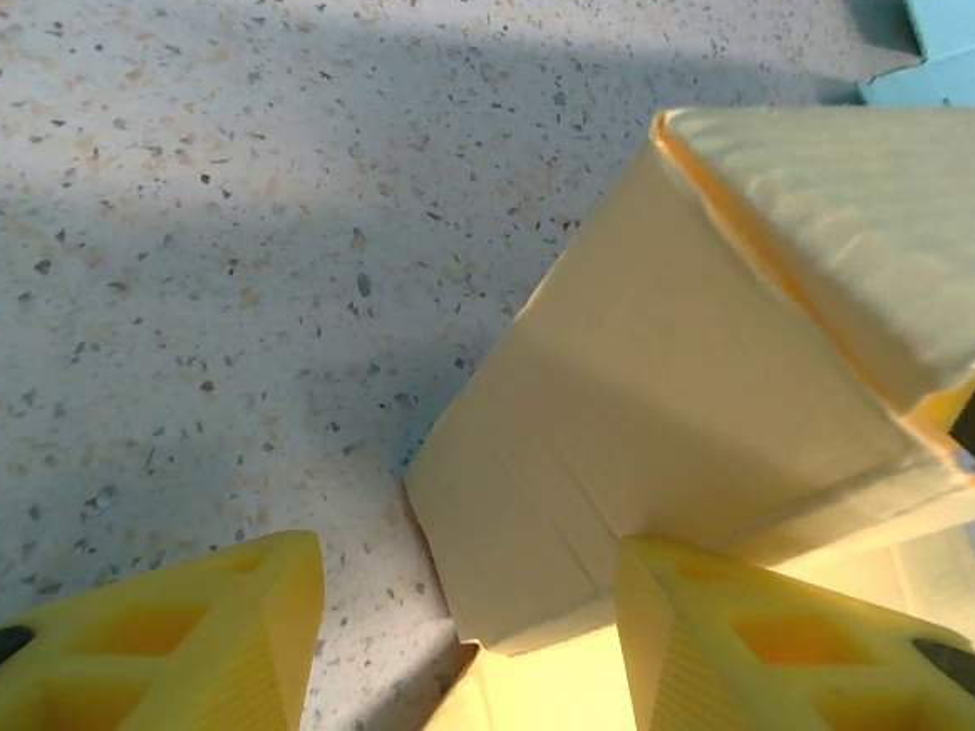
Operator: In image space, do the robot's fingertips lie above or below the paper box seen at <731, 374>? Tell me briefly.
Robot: The robot's fingertips appear below the paper box seen at <731, 374> in the photo.
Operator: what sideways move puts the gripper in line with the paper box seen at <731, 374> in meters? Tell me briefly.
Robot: 0.028 metres to the right, more or less.
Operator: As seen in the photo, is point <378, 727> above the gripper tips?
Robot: No.
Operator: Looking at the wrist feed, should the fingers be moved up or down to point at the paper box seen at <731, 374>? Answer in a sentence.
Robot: Shift up, then it points at the paper box seen at <731, 374>.
